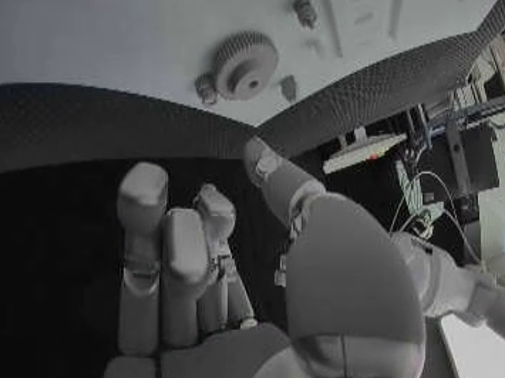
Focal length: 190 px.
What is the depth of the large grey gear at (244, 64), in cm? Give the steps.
Actual size ~ 5.6 cm
Opposite edges: (218, 91), (269, 40)
Apparent size = sqrt((269 - 218)**2 + (91 - 40)**2) = 72 px
Distance = focal length * actual size / apparent size = 190 * 5.6 / 72 = 14.8 cm
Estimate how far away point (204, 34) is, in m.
0.113
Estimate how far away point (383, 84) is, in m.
0.283
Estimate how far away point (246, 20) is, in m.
0.113
